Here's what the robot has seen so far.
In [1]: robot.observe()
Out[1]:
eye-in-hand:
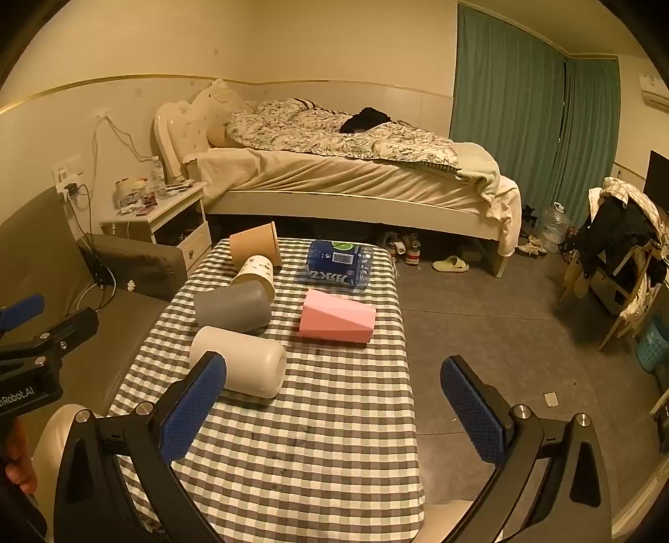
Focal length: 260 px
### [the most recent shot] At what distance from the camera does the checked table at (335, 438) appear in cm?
24.6 centimetres

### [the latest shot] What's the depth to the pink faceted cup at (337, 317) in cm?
32.9 centimetres

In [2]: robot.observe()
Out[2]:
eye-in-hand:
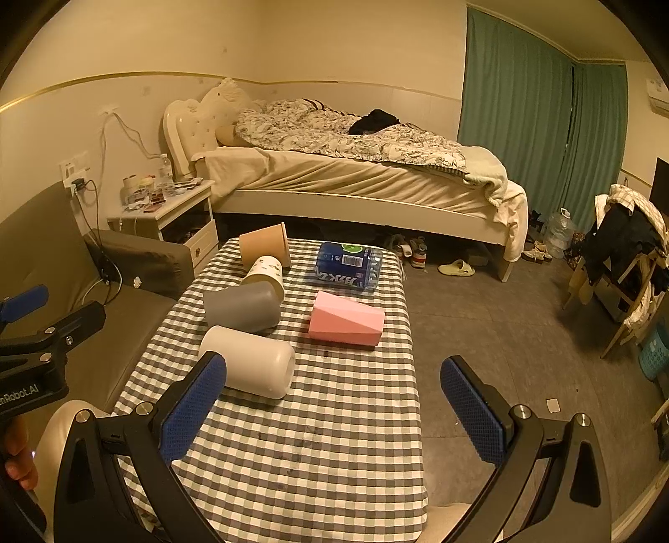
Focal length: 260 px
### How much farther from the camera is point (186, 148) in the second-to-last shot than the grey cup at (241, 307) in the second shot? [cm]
89.4 centimetres

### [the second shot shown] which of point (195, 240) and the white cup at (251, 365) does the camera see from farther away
point (195, 240)

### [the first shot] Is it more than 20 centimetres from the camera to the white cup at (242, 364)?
yes

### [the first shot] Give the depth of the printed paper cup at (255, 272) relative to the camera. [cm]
36.9 centimetres

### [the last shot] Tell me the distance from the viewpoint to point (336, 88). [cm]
207.9 centimetres

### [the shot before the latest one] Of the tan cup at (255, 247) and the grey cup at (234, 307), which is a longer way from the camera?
the tan cup

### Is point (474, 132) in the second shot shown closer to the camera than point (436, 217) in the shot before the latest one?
no

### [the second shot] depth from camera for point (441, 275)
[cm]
142.0 centimetres

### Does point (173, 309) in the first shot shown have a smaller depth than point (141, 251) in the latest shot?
yes

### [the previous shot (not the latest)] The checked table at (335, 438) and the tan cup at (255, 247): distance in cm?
33.5 centimetres

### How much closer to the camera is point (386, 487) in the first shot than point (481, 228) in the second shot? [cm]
102.8 centimetres

